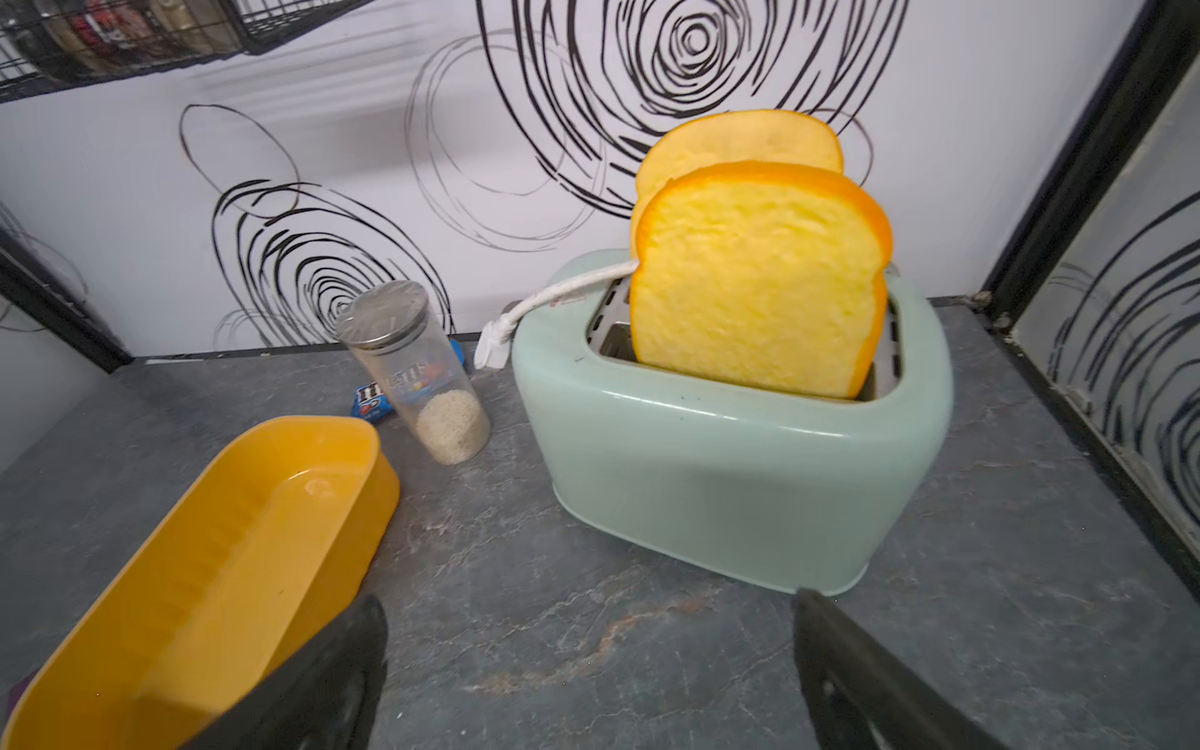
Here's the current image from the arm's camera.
I need the width of the jar near (424, 383).
Roughly 6.2 centimeters.
Estimate the camera's range to the empty yellow bin near (195, 550).
34.6 centimeters.
camera to the mint toaster near (715, 480) distance pls
21.5 centimeters.
From where this photo was taken, how far away is the jar near (424, 383)?
33.0 centimeters from the camera.
How much length does the jar near (424, 383) have?
Estimated 16.1 centimeters.
